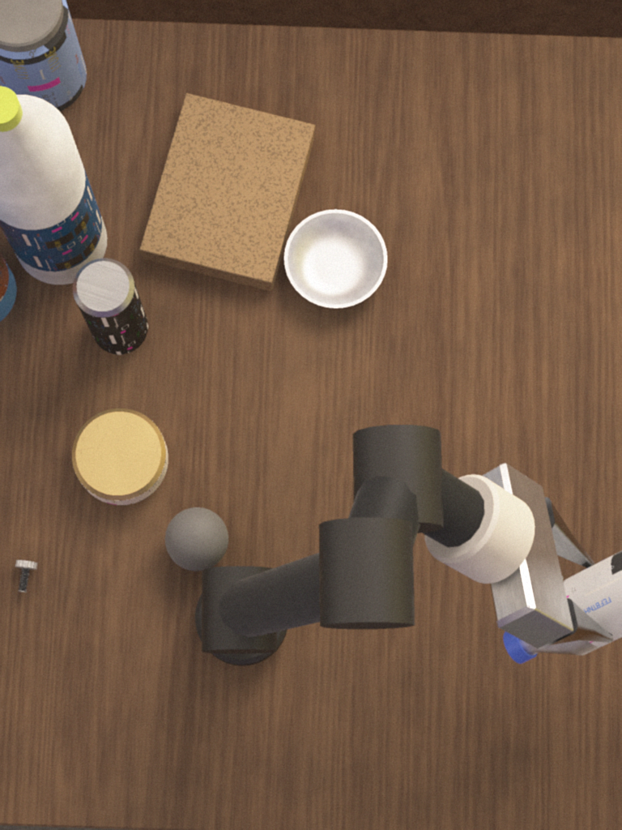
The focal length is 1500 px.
1. Tell me the distance from the viewpoint to the can at column 111, row 305. No need to be exact.
1.3 metres
2. The spot at column 361, row 264: less than 3.2 metres from camera? True or false?
true
3. Between the spot at column 26, row 90 and the bowl at column 335, row 258, what's the distance? No need to be exact.
0.3 metres
